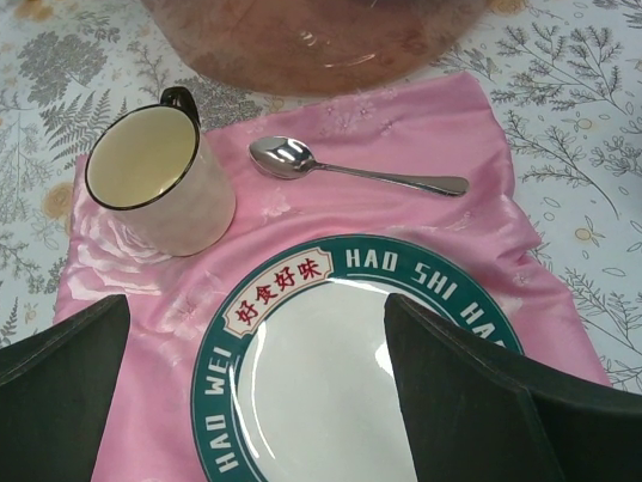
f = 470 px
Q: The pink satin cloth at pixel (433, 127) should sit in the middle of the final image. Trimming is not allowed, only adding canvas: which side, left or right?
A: right
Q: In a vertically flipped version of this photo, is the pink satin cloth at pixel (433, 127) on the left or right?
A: right
